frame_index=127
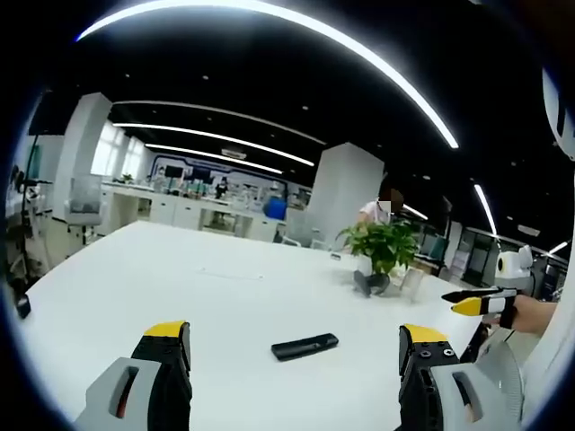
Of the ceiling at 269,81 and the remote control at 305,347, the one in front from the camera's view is the remote control.
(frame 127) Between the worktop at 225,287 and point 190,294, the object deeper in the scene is the worktop at 225,287.
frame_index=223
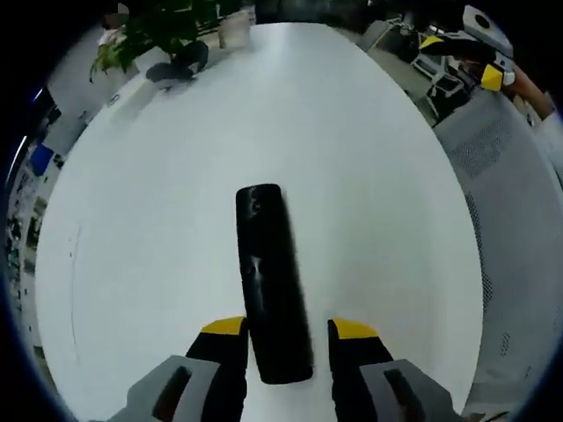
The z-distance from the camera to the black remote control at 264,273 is 12.5 centimetres.
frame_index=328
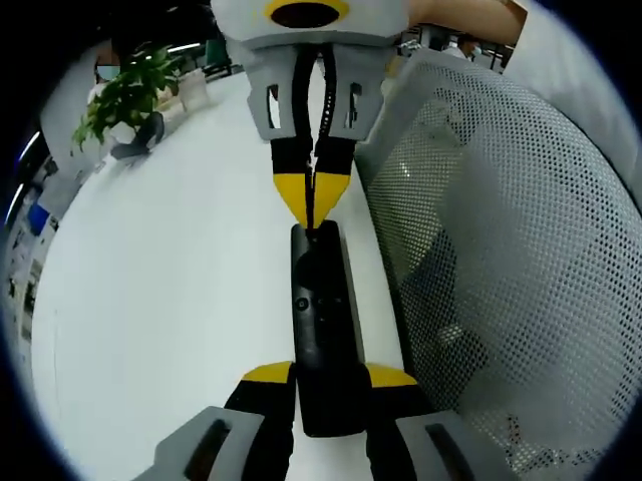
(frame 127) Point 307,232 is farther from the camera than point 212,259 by 150.6 centimetres.
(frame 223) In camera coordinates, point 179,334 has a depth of 13.5 centimetres.
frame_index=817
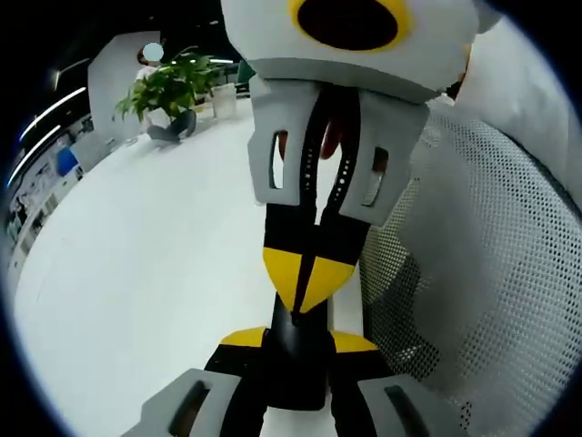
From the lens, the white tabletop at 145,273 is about 16.8 centimetres away.
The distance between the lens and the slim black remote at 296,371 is 9.5 centimetres.
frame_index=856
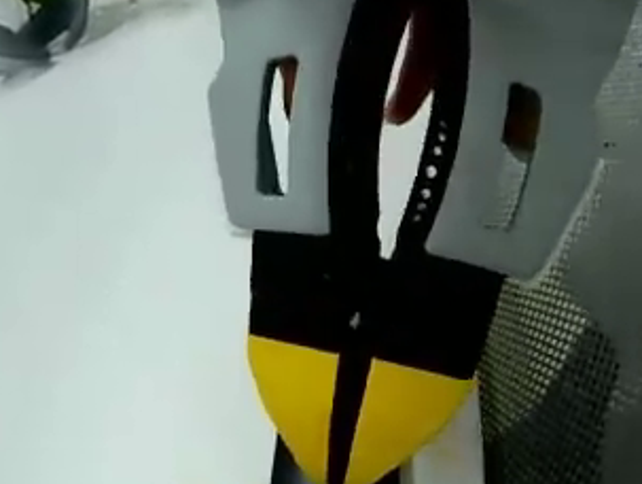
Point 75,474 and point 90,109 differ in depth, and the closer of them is point 75,474.
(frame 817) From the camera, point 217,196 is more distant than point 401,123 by 19.5 centimetres.
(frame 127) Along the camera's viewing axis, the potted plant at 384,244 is 72.8 centimetres out.
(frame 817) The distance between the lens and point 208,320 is 14.3 centimetres.
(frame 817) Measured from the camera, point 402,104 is 6.3 centimetres away.
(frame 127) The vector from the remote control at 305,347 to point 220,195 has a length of 319.8 centimetres.
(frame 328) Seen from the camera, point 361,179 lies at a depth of 24.4 centimetres.
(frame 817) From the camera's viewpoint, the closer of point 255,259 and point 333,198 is point 333,198.
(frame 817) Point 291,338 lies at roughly 11.1 centimetres from the camera.
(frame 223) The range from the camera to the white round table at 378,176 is 19.0 centimetres.
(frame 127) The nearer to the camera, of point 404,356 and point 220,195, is point 404,356.
